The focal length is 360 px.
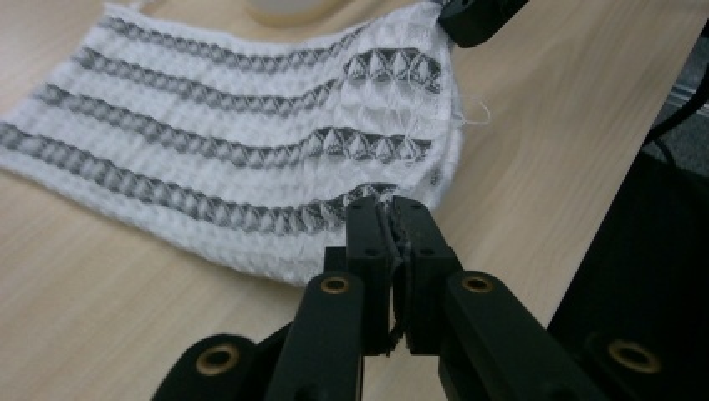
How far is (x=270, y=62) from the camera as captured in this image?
0.796ft

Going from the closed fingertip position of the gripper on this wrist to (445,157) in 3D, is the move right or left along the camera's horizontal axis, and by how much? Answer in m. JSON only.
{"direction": "right", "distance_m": 0.025}

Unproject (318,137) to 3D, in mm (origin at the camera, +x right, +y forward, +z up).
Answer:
(-16, 165, 29)

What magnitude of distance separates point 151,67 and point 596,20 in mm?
306

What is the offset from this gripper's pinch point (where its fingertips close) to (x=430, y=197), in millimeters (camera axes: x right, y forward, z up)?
(18, 20, 8)

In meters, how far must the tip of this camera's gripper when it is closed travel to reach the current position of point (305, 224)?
0.057

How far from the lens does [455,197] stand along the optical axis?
0.601 ft

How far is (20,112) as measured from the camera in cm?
23.7

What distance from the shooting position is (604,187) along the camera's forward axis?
181 millimetres

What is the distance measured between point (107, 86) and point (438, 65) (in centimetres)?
22.5

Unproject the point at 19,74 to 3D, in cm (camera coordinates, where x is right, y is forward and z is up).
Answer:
(-24.1, 25.9, 9.1)

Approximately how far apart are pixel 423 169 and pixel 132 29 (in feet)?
0.880

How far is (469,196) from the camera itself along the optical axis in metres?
0.183

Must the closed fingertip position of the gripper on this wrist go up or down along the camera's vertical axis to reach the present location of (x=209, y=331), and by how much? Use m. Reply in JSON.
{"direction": "down", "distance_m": 0.050}

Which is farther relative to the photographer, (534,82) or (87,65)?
(87,65)

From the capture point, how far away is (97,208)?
0.632 feet

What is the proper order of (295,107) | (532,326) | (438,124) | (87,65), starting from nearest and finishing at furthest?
(532,326)
(438,124)
(295,107)
(87,65)

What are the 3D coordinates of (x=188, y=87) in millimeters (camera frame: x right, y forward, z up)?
(-110, 238, 74)

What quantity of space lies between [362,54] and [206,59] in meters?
0.137

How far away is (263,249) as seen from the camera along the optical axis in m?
0.169

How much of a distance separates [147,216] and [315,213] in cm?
9.7

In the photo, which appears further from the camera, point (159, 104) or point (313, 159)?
point (159, 104)

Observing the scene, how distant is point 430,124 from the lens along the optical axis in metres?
0.144

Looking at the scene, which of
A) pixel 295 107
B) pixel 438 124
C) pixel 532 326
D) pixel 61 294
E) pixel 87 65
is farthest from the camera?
pixel 87 65

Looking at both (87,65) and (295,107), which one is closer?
(295,107)

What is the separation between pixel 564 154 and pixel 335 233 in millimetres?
134

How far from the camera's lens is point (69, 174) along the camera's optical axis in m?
0.206
